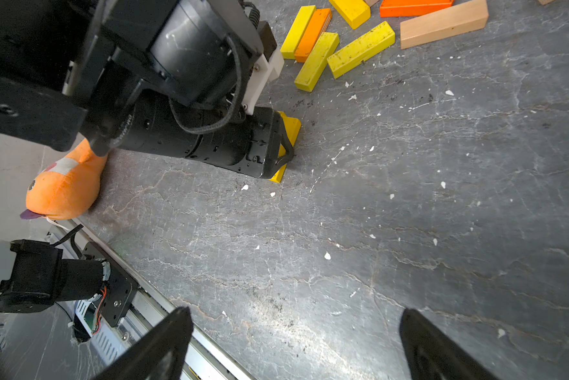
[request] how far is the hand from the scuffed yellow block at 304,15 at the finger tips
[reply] 0.435m
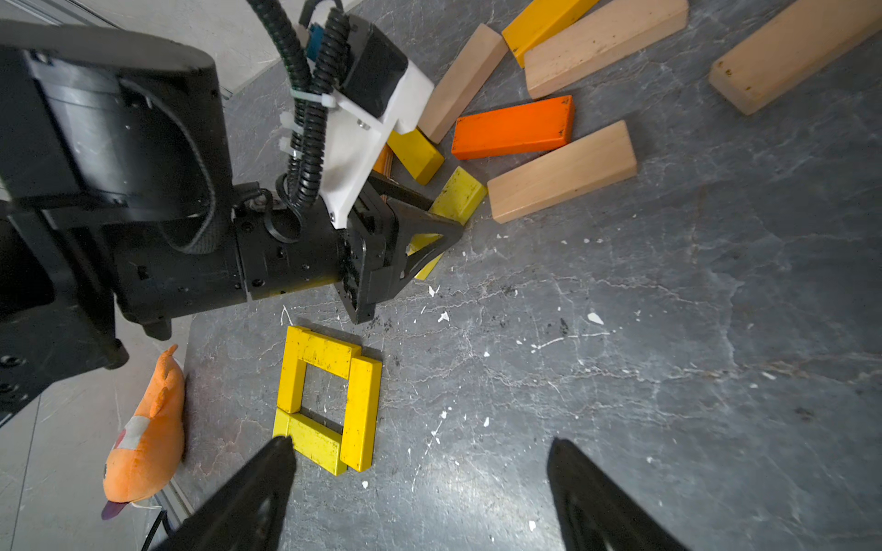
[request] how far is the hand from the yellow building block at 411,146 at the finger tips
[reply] 0.250m
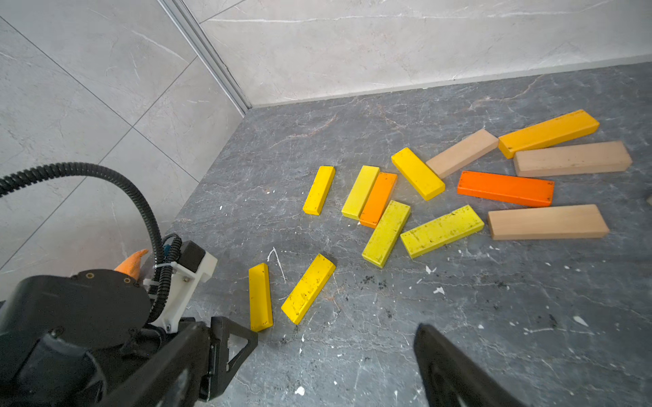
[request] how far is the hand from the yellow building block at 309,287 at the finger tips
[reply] 0.229m
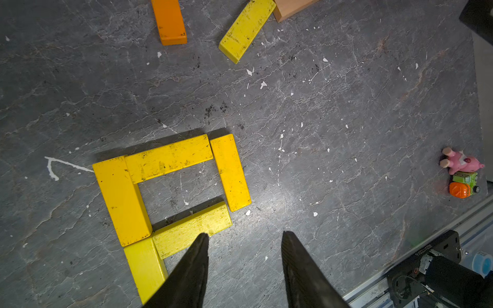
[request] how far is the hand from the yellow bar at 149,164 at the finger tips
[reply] 0.146m
